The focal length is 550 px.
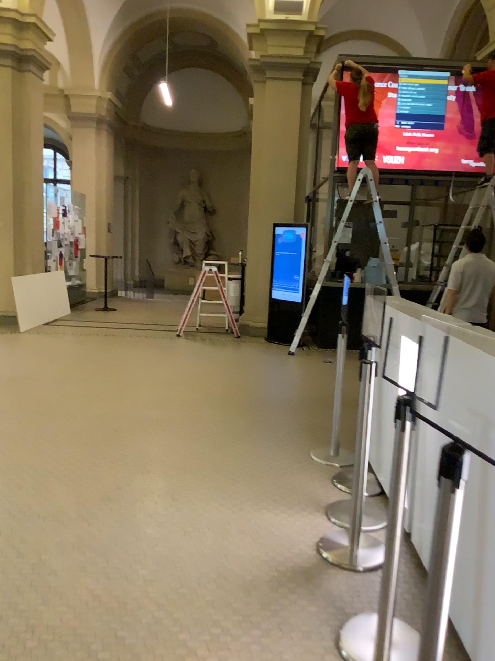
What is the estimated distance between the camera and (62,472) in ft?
11.3

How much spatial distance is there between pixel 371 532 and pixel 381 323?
45.2 inches

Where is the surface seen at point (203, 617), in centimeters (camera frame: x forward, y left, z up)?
(220, 18, -116)

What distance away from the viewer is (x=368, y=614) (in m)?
2.14

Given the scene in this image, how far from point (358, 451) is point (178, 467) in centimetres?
118

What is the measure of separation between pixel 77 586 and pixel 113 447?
1.58 metres

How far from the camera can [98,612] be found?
86.6 inches

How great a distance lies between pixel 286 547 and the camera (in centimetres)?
273

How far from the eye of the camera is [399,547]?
264cm

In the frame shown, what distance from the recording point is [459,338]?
6.13 ft

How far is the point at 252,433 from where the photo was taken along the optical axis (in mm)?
4305

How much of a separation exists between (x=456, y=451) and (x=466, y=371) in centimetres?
60

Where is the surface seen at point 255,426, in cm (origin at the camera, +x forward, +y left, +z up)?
(448, -5, -80)

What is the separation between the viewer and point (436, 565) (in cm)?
151

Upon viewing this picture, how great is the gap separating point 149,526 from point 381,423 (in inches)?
61.7

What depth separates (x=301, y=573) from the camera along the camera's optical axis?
2.52m

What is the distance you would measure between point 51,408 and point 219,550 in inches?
100

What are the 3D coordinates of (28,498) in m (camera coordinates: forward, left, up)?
(3.11, 1.25, -0.96)
